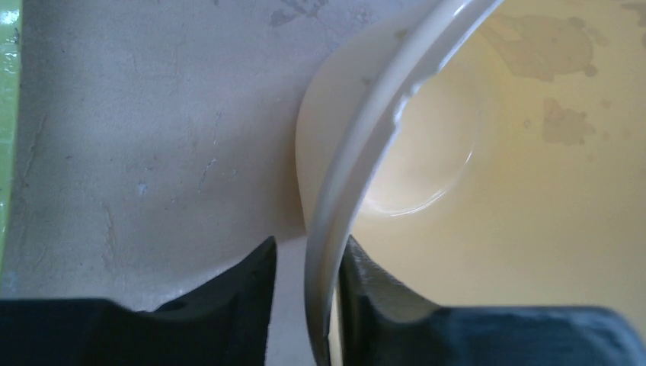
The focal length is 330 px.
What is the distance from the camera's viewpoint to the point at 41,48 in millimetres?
182

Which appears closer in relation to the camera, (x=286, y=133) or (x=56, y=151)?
(x=56, y=151)

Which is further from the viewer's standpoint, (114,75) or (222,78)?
(222,78)

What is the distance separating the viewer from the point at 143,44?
0.717ft

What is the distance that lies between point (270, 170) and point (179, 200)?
8.4 centimetres

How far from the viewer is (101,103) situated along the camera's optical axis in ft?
0.662

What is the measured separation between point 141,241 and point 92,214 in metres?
0.033

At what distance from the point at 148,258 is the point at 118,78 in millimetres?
120

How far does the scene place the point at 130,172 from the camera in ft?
0.700

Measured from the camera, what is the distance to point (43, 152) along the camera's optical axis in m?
0.182

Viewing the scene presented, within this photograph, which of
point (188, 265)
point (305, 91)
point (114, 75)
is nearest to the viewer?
point (114, 75)

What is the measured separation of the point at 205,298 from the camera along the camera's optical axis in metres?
0.078

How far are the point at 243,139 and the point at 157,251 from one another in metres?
0.108

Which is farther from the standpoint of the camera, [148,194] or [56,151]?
[148,194]

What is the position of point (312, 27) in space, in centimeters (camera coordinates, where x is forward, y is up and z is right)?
(33.1, 16.0, -1.5)

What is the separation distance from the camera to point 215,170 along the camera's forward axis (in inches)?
10.07

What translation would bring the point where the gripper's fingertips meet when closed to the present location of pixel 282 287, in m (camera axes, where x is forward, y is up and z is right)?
(0.156, -0.070, -0.035)

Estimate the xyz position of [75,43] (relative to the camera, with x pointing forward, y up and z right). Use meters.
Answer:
(0.193, 0.085, -0.150)

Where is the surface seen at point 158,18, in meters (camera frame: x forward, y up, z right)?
(0.225, 0.116, -0.118)

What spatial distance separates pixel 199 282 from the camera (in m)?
0.247

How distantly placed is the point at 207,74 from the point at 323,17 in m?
0.155

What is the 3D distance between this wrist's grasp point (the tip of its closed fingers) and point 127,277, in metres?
0.143

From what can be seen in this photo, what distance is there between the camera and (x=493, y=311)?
3.4 cm

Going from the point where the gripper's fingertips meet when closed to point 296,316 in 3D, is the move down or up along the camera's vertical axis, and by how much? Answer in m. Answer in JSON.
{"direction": "down", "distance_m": 0.101}

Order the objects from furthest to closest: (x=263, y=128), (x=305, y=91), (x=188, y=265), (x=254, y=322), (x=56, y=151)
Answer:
(x=305, y=91) > (x=263, y=128) > (x=188, y=265) > (x=56, y=151) > (x=254, y=322)

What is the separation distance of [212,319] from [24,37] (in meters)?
0.213

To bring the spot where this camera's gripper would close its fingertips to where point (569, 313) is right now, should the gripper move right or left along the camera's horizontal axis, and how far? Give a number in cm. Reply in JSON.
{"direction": "right", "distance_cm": 3.3}
